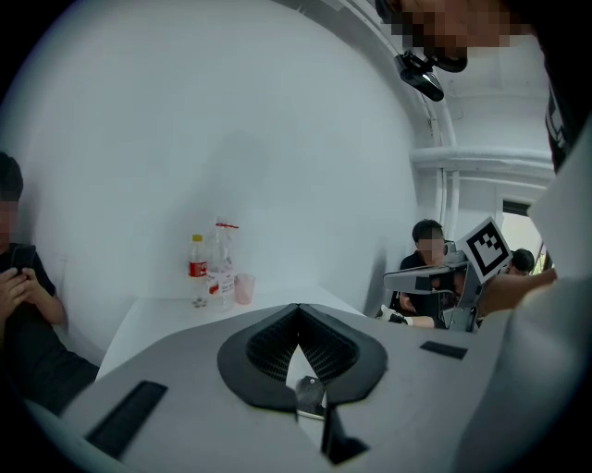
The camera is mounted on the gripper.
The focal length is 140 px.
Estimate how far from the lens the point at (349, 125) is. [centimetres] The point at (349, 125) is at a depth of 64.0cm.
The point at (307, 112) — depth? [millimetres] The point at (307, 112) appears at a camera distance of 498mm.
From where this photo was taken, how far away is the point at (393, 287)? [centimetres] Measured from the camera, the point at (393, 287) is 18.1cm away.
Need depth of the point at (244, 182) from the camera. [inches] In camera coordinates, the point at (244, 182) has a depth of 17.3in.
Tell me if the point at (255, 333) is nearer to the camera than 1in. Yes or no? no
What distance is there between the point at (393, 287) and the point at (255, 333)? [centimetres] The point at (393, 287) and the point at (255, 333) sit about 20.7cm from each other.
